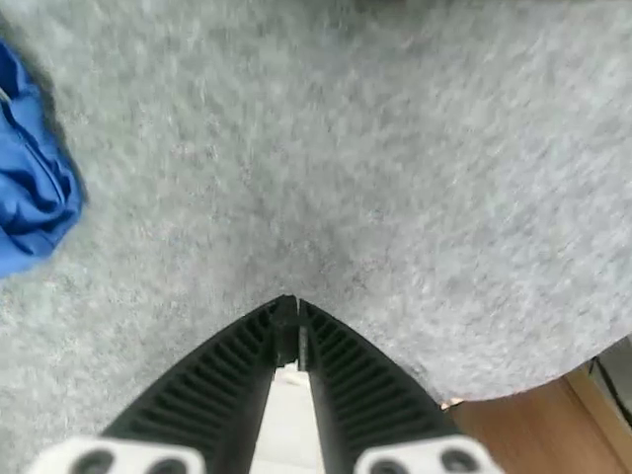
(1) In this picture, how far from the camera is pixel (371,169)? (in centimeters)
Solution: 19.7 cm
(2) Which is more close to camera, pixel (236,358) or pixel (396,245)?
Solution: pixel (236,358)
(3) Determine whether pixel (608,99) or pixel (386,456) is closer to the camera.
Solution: pixel (386,456)
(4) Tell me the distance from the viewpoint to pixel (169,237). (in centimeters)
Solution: 21.4 cm
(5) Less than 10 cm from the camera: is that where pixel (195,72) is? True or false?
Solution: false
